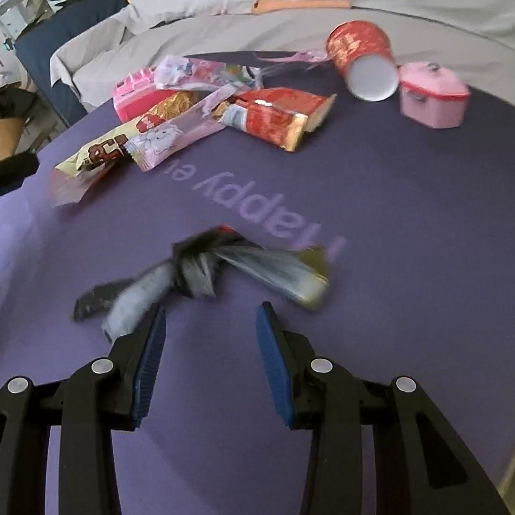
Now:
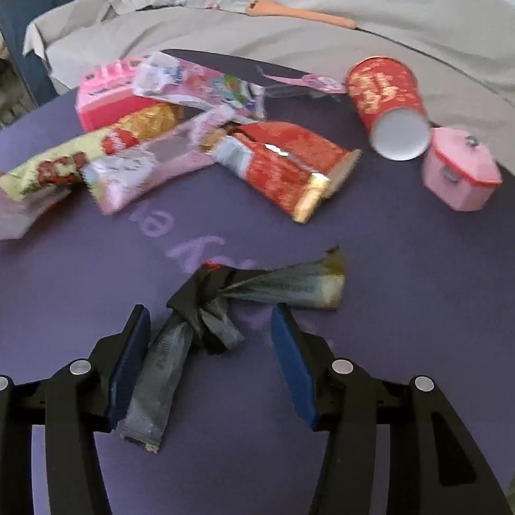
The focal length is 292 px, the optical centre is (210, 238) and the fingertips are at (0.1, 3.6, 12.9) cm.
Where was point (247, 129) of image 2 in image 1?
[243, 95]
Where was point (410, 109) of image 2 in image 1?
[373, 54]
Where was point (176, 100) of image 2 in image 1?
[189, 87]
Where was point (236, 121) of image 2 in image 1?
[237, 94]
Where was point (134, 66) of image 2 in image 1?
[154, 70]
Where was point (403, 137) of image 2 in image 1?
[375, 80]
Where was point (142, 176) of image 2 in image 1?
[170, 141]
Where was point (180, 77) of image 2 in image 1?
[190, 71]
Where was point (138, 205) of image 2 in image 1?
[170, 163]
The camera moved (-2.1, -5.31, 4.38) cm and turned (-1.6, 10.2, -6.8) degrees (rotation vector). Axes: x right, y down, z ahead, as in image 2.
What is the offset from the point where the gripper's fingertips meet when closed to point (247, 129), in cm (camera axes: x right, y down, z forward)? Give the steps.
In image 1: (243, 95)
Lens distortion: too large to triangulate
Depth ≈ 17.8 cm
Right of the camera ≈ 2.4 cm
Down from the camera ≈ -7.1 cm
From the fingertips = (right, down, depth) − fingertips = (2.4, -7.1, 17.8) − (0.1, 3.6, 12.9) = (2.3, -10.7, 4.9) cm
Between the fingers? no
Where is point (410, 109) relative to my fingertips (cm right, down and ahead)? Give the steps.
In image 1: (373, 54)
Lens distortion: large, but it mostly cancels out here
Without the rotation = (373, 54) rotated by (1.6, -10.2, 6.8) degrees = (331, 75)
Disparity in x = 331 − 410 = -79 px
Pixels from centre = 331 − 210 = 121 px
Depth = (focal length × move right − pixels from centre × move ahead) / disparity = (292 × (-2.1) − 121 × 4.38) / (-79) = (-613.2 − 529.98) / (-79) = -1143.18 / (-79) = 14.5 cm
Right of the camera ≈ 13.3 cm
Down from the camera ≈ -8.7 cm
From the fingertips = (right, down, depth) − fingertips = (13.3, -8.7, 14.5) − (0.1, 3.6, 12.9) = (13.2, -12.3, 1.6) cm
Between the fingers? no
